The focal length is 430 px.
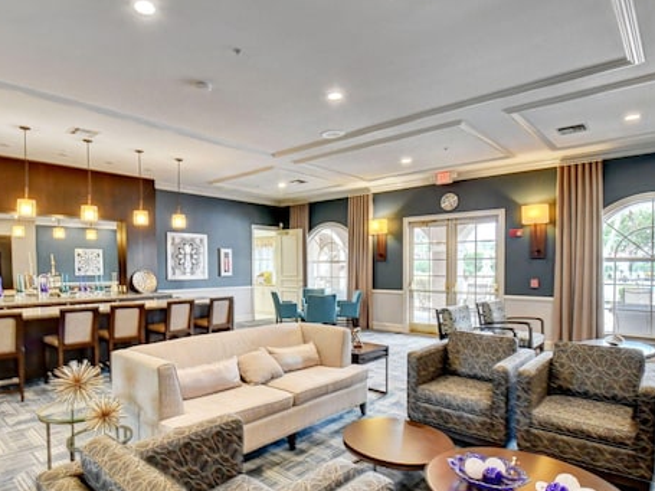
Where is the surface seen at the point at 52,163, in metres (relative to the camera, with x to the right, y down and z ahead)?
(-4.29, -1.28, 6.27)

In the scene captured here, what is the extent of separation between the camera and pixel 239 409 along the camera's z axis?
2797 mm

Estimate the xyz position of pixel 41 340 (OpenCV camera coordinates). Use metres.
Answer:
(-3.49, 1.16, 4.77)

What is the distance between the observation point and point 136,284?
717 centimetres

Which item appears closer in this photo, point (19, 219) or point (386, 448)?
point (386, 448)

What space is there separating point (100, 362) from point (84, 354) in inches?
8.8

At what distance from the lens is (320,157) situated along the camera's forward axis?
6.48m

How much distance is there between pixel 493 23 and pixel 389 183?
5605 millimetres

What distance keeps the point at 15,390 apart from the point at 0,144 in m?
3.19

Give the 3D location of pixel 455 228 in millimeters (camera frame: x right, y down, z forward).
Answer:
(2292, -292, 8105)

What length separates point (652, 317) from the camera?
252 inches

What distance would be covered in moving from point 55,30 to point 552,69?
12.5ft

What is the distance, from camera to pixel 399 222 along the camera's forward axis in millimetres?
8722

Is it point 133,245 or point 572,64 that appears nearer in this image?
point 572,64

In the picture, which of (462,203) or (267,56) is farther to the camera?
(462,203)

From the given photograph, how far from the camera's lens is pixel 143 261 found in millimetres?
7393

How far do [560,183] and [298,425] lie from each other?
225 inches

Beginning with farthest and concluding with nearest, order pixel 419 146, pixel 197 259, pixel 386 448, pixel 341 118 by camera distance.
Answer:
pixel 197 259
pixel 419 146
pixel 341 118
pixel 386 448

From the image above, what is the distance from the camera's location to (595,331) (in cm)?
652

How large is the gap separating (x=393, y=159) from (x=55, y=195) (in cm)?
532

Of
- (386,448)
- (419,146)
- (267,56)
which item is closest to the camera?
(386,448)

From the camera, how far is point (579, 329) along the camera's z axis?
6628 millimetres

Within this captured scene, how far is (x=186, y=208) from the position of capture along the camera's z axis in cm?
855
